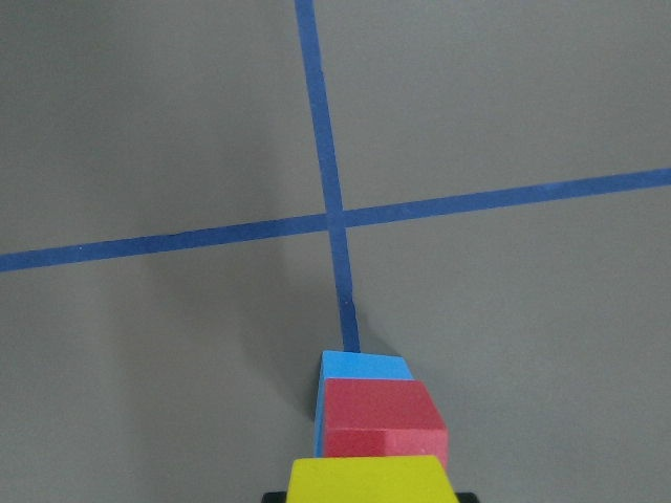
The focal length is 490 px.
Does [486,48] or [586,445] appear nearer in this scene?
[486,48]

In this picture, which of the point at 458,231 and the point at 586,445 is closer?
the point at 458,231

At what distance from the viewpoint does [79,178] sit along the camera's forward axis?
0.907 ft

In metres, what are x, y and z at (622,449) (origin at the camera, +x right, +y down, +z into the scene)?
(0.183, 0.125, 0.310)

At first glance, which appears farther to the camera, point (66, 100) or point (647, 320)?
point (647, 320)

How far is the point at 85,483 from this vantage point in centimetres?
30.4

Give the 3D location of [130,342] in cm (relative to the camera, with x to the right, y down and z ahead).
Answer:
(-12.3, 5.3, 29.1)

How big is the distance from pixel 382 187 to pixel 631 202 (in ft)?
0.49

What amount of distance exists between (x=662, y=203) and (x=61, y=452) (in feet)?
1.29

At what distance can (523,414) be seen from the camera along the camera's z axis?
0.999 ft

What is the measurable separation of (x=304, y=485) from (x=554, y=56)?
0.26 m

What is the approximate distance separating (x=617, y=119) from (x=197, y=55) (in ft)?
0.79

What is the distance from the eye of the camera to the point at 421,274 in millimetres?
290

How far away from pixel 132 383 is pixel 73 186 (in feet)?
0.40

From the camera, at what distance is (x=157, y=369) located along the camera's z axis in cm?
29.4

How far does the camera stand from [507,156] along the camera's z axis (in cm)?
28.1

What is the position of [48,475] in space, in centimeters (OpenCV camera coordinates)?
(-17.9, 13.9, 30.2)

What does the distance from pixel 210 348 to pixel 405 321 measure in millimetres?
119

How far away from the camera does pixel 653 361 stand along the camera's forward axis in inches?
11.86

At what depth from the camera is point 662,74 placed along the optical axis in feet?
0.91

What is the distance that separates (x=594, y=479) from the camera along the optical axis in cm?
31.2
